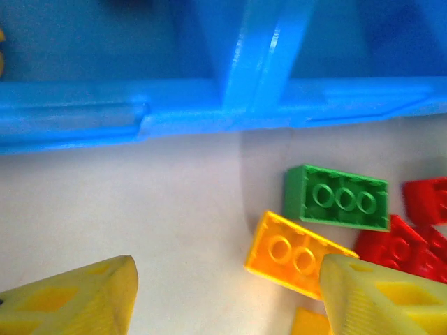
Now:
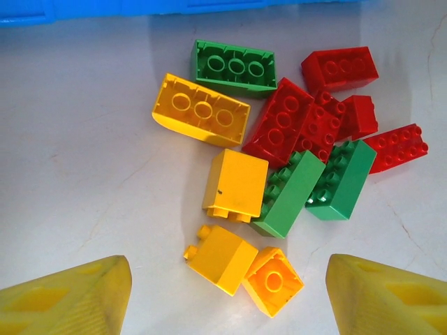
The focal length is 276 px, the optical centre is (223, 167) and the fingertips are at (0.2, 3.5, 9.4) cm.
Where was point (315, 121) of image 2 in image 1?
[424, 271]
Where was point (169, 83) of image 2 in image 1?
[269, 223]
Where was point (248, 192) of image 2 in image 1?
out of view
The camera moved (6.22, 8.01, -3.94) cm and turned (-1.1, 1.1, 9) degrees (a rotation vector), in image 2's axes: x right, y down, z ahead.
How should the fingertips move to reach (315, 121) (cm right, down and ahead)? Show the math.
In image 1: (424, 271)
Lens distortion: small
Corrected for the turn = (424, 271) rotated by (1.1, -1.1, -9) degrees = (428, 232)
Disparity in x = 428 - 315 = 113 px
Pixels from centre = 428 - 223 = 205 px
Depth = (focal length * move right - pixels from centre * move ahead) / disparity = (276 * 6.22 - 205 * (-3.94)) / 113 = (1716.72 - (-807.7)) / 113 = 2524.42 / 113 = 22.3 cm
Right of the camera = (x - centre x) * depth / focal length = (315 - 223) * 22.3 / 276 = 7.4 cm
Down from the camera = (y - centre y) * depth / focal length = (121 - 167) * 22.3 / 276 = -3.7 cm
From the fingertips = (right, down, depth) - fingertips = (7.4, -3.7, 22.3) - (0.2, 3.5, 9.4) = (7.2, -7.2, 12.9) cm
Between the fingers? no
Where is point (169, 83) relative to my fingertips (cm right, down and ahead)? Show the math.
In image 1: (269, 223)
Lens distortion: small
Corrected for the turn = (269, 223) rotated by (1.1, -1.1, -9) degrees = (271, 210)
Disparity in y = 210 - 83 = 127 px
Pixels from centre = 210 - 167 = 43 px
Depth = (focal length * move down - pixels from centre * move ahead) / disparity = (276 * 8.01 - 43 * (-3.94)) / 127 = (2210.76 - (-169.42)) / 127 = 2380.18 / 127 = 18.7 cm
Right of the camera = (x - centre x) * depth / focal length = (169 - 223) * 18.7 / 276 = -3.7 cm
Down from the camera = (y - centre y) * depth / focal length = (83 - 167) * 18.7 / 276 = -5.7 cm
From the fingertips = (right, down, depth) - fingertips = (-3.7, -5.7, 18.7) - (0.2, 3.5, 9.4) = (-3.9, -9.2, 9.3) cm
Between the fingers? no
